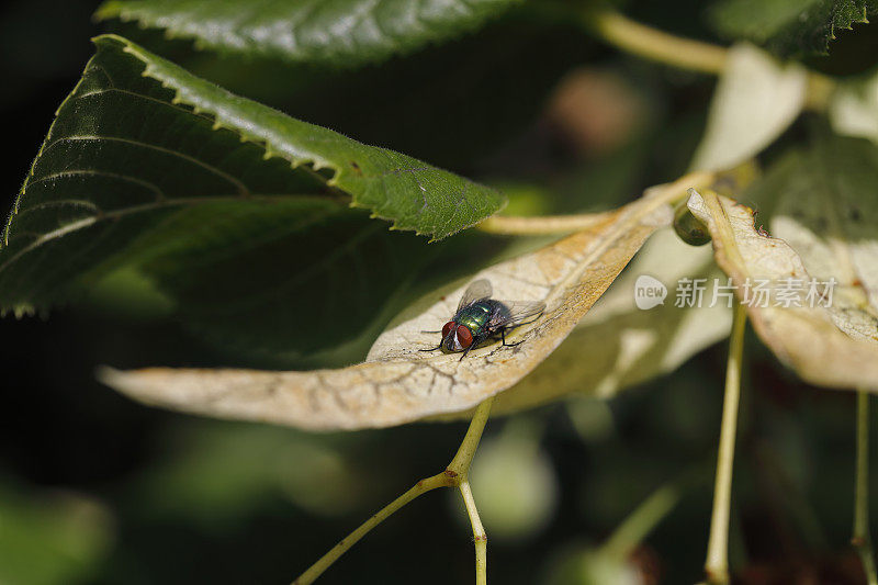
Determine the physical width of the fly. Use millimetres.
Answer:
6 mm
Give an estimate of the overall length of the fly. Use millimetres.
Answer:
11 mm
What depth does the camera see the fly at? Use millimetres.
Answer:
102 mm
